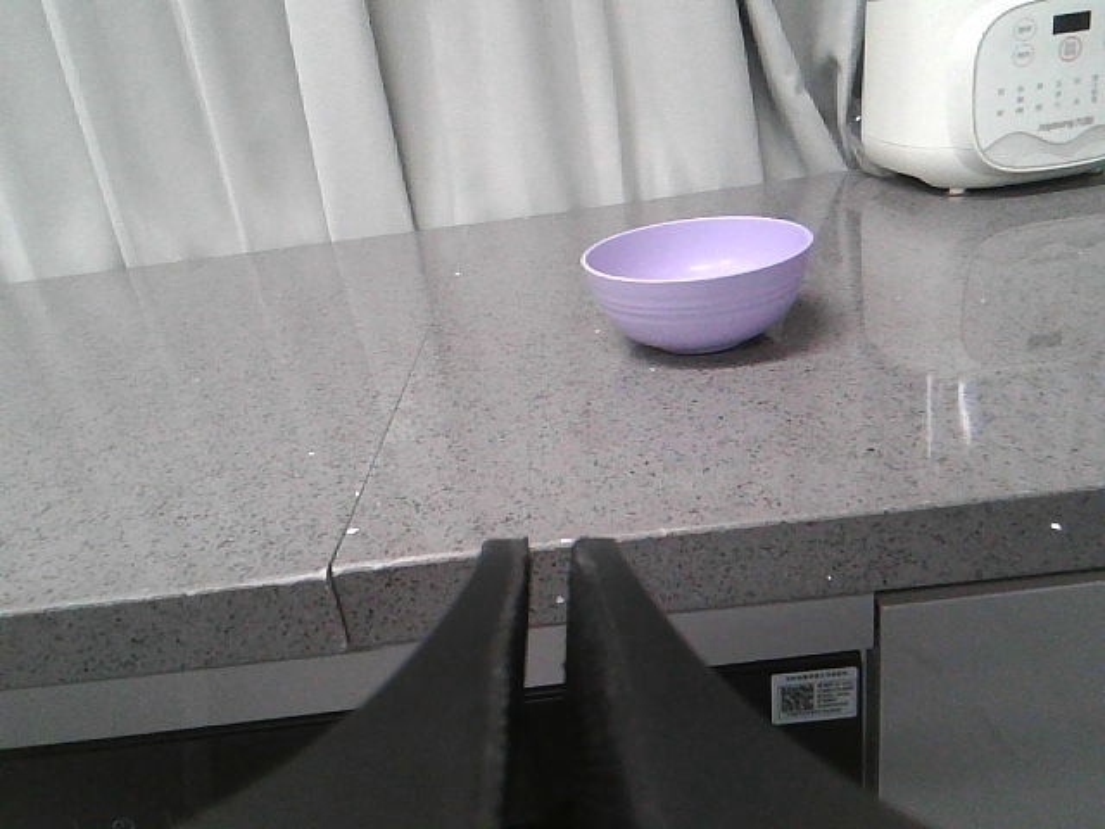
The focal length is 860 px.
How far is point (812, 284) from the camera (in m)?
0.589
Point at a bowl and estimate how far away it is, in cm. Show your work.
Pixel: (688, 285)
Edge pixels: (593, 294), (802, 277)
Apparent span = sqrt((802 - 593)**2 + (294 - 277)**2) = 210 px
Real span ~ 11.5 cm
Depth = focal length * real span / apparent span = 860 * 11.5 / 210 = 47.1 cm
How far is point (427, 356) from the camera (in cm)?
56.5
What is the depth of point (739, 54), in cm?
86.8
